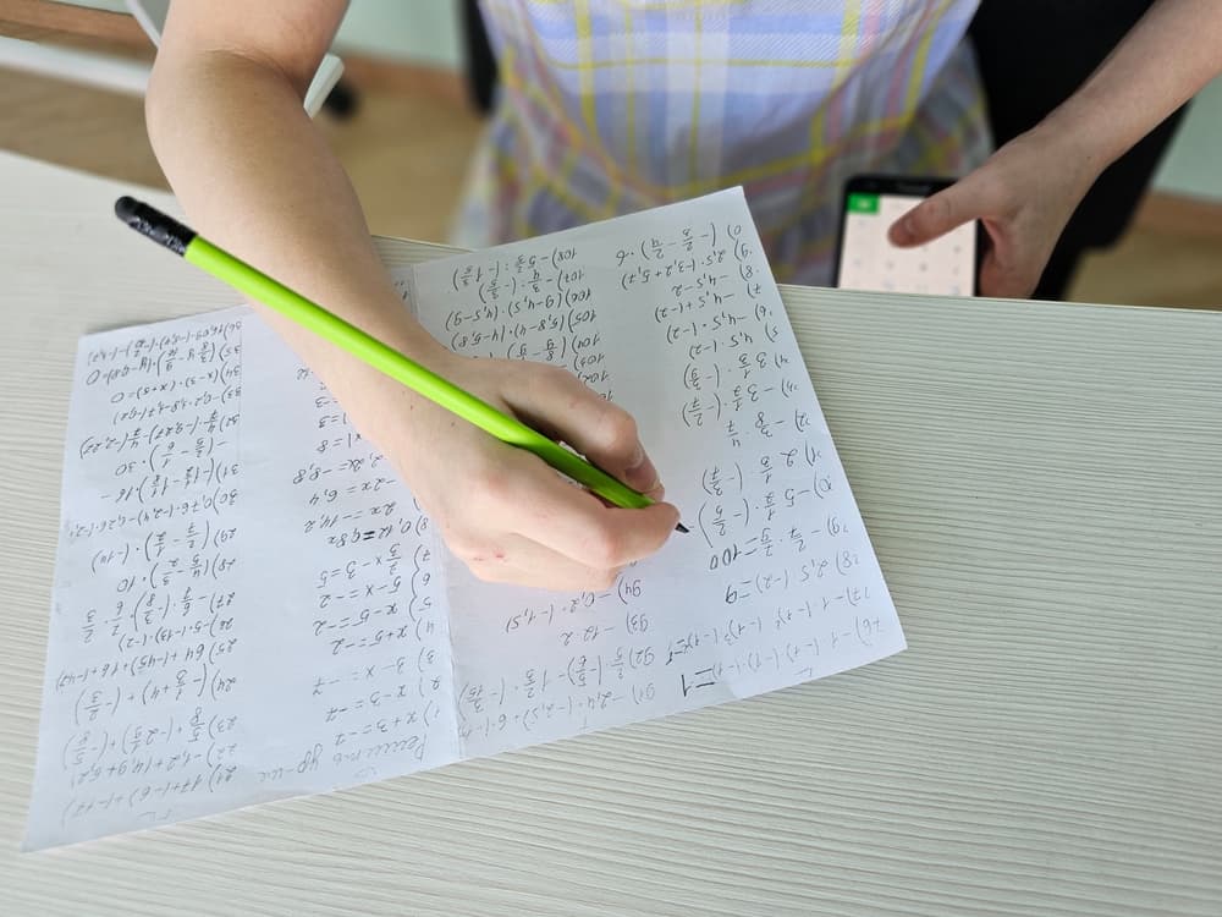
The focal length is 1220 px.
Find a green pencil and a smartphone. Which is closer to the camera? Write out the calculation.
Green pencil: pixel (369, 347), depth: about 36.8 cm
Smartphone: pixel (892, 261), depth: about 57.6 cm
Comparison: 36.8 < 57.6
Closer: green pencil
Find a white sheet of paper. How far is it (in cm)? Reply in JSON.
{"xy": [356, 588], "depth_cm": 42.2}
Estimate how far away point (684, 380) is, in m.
0.447
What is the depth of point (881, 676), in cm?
40.3
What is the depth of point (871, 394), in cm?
44.6
